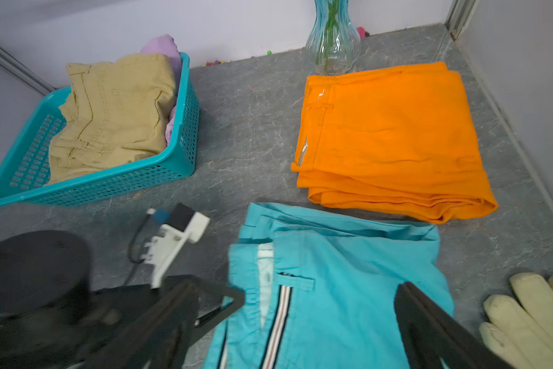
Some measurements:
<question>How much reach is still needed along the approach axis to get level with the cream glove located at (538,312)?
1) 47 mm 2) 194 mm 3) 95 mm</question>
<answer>3</answer>
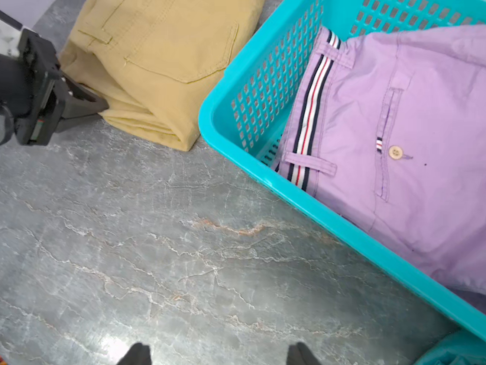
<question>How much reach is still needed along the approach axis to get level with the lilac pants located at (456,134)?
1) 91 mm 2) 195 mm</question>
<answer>2</answer>
